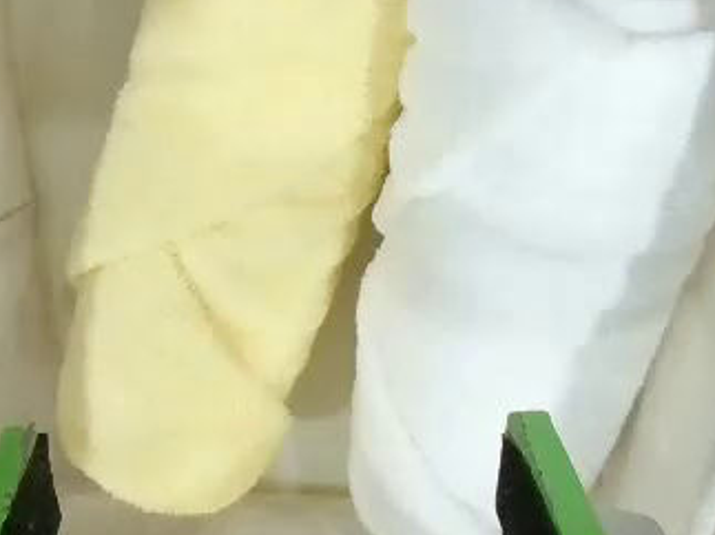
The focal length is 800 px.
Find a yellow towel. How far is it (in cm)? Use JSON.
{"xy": [233, 149], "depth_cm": 19.7}
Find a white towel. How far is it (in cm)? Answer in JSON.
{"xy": [554, 204], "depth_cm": 17.2}
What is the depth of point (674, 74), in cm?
14.9
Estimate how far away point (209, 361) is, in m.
0.219
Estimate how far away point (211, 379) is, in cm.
22.0
